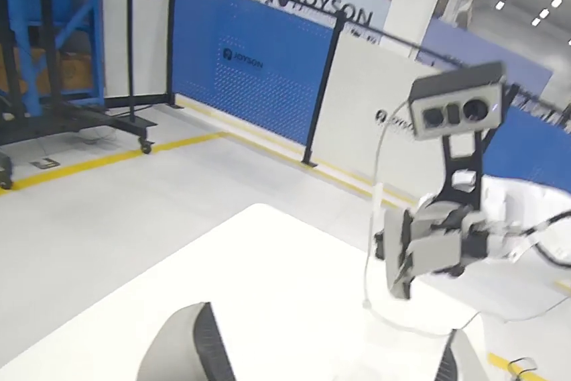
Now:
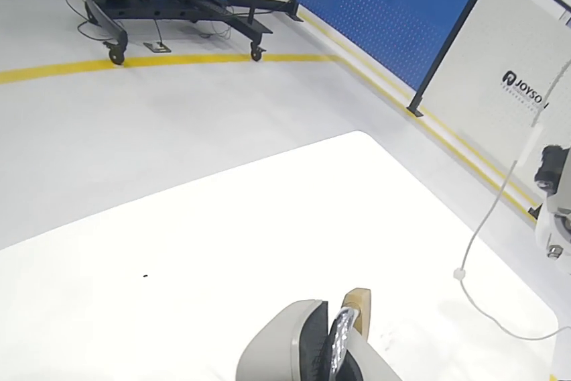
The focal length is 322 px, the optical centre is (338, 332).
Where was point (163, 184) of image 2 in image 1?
[81, 292]
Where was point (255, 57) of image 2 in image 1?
[146, 150]
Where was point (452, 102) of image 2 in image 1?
[339, 147]
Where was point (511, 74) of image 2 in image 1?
[382, 113]
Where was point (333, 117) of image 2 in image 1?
[235, 187]
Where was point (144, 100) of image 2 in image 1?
[42, 216]
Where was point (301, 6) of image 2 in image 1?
[178, 95]
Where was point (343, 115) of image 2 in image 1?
[244, 183]
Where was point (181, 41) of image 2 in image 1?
[68, 152]
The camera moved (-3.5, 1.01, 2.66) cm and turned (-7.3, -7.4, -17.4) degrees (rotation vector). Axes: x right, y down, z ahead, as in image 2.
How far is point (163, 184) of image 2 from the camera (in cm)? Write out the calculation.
In image 1: (81, 292)
Lens distortion: too large to triangulate
Depth ≈ 128.1 cm
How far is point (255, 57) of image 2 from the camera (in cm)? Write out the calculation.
In image 1: (146, 150)
Lens distortion: too large to triangulate
Depth ≈ 200.9 cm
